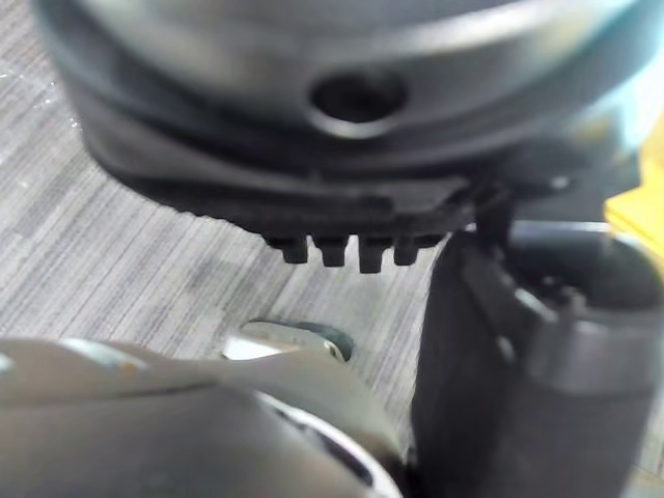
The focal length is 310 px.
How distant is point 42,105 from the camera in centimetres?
54.4

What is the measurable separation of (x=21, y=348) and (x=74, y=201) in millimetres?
638

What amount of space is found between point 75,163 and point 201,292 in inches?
12.58

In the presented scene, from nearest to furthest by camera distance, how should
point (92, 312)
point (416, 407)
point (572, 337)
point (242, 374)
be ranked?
point (572, 337) < point (416, 407) < point (242, 374) < point (92, 312)

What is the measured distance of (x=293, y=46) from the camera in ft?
0.13

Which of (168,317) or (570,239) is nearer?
(570,239)

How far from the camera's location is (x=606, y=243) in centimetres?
4.7

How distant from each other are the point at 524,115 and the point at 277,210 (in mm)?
47

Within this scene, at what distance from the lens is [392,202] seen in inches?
2.39

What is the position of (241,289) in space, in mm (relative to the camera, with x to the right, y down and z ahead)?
(-200, 48, 589)

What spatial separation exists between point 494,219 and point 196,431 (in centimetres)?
6.9

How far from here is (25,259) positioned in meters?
0.54

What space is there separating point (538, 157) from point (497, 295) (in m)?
0.02

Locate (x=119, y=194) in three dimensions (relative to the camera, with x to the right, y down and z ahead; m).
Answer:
(-0.411, -0.128, 0.562)

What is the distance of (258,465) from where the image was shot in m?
0.06

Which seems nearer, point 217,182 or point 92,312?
point 217,182

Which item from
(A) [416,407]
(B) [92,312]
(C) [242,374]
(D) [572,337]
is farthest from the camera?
(B) [92,312]

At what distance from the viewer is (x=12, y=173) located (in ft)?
1.77

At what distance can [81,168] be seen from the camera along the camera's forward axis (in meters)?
0.55

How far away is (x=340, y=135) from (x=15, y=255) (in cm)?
76.2

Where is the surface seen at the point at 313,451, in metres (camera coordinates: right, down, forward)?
(-0.007, 0.042, 0.069)

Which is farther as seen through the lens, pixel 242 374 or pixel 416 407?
pixel 242 374

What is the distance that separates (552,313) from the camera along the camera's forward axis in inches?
1.58
